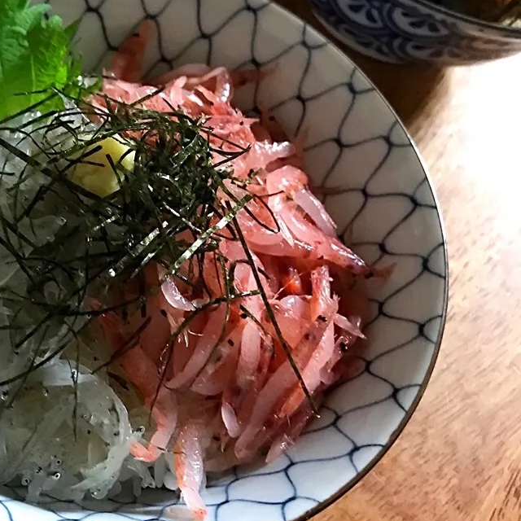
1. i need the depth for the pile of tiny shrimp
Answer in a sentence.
In this image, the depth of the pile of tiny shrimp is roughly 28.2 cm.
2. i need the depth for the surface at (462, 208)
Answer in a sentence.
In this image, the depth of the surface at (462, 208) is roughly 34.4 cm.
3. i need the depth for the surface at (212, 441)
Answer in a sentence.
In this image, the depth of the surface at (212, 441) is roughly 28.3 cm.
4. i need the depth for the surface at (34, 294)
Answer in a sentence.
In this image, the depth of the surface at (34, 294) is roughly 28.3 cm.
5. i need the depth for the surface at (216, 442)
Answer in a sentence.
In this image, the depth of the surface at (216, 442) is roughly 28.4 cm.
